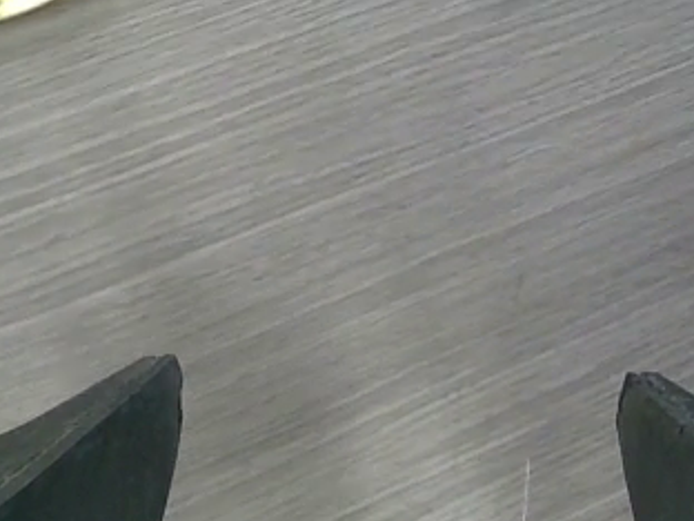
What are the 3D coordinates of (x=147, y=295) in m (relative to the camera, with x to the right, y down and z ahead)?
(-0.062, 0.011, 0.281)

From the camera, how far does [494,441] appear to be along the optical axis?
0.922 ft

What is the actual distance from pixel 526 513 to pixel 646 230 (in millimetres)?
105

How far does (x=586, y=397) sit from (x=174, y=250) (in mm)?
143

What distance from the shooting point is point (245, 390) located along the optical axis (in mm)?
278

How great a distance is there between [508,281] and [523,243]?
1.4cm

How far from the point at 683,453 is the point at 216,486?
0.189 meters

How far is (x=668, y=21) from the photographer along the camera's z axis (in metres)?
0.309

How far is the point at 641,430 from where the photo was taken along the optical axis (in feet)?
0.431

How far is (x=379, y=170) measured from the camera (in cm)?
29.3

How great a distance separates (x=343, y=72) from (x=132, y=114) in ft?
0.232

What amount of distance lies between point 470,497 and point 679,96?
159 mm

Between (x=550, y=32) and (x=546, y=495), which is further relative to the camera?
(x=550, y=32)

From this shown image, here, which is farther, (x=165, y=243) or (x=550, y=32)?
(x=550, y=32)

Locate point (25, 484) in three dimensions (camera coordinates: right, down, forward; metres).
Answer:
(-0.034, 0.024, 0.095)

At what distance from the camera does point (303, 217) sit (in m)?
0.288

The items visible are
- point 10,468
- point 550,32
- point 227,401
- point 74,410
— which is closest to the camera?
point 10,468

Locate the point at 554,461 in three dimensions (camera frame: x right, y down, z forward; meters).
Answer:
(0.069, 0.066, 0.281)

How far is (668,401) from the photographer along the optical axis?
0.392 feet

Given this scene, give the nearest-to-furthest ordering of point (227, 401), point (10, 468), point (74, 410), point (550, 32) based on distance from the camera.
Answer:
1. point (10, 468)
2. point (74, 410)
3. point (227, 401)
4. point (550, 32)

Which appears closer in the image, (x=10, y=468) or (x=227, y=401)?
(x=10, y=468)

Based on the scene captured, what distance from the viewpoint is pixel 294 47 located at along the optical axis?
297mm

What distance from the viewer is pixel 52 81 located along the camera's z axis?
0.290 m
